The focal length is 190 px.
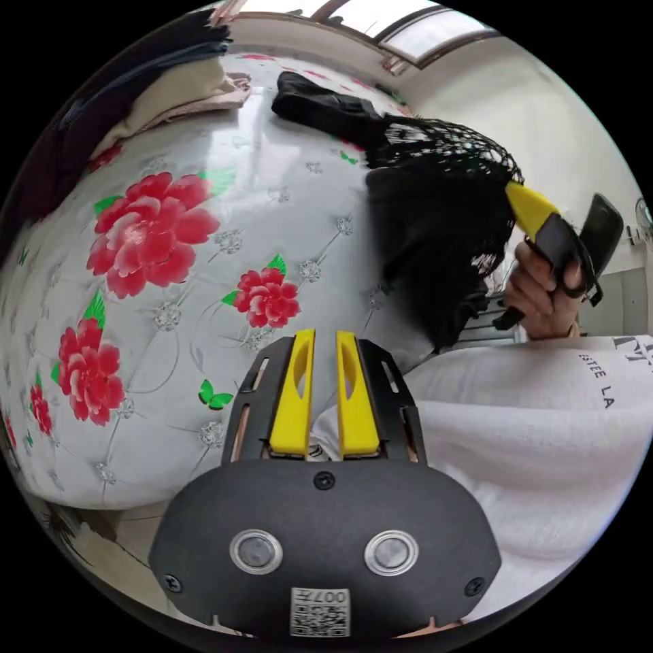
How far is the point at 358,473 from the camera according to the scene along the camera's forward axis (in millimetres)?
47

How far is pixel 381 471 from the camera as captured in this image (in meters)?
0.05

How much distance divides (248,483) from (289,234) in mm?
332

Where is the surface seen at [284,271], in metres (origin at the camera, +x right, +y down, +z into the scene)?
(-0.073, -0.094, 0.289)

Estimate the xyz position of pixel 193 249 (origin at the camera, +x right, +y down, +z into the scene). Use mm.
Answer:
(-206, -122, 227)

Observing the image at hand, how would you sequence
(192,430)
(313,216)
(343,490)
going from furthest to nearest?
1. (313,216)
2. (192,430)
3. (343,490)

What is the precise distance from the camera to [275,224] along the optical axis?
0.939 ft

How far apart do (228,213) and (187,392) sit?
0.923 feet

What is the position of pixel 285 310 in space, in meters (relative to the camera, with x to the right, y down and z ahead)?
(-0.069, -0.031, 0.285)

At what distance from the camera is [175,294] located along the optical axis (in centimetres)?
21.4

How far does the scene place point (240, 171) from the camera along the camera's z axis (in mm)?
261

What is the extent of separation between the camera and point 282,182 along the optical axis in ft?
0.97

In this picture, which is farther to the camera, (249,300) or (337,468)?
(249,300)

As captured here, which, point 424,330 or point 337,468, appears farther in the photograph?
point 424,330

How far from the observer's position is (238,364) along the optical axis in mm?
248

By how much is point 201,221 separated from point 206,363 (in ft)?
0.72

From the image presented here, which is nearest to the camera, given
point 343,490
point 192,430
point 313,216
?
point 343,490

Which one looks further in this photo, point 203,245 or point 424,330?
point 424,330

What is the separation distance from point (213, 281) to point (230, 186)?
18.6 cm

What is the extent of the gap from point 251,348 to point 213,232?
19.2 cm

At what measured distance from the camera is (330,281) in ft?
1.05

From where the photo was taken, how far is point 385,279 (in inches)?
14.71

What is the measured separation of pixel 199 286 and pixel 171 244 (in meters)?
0.09
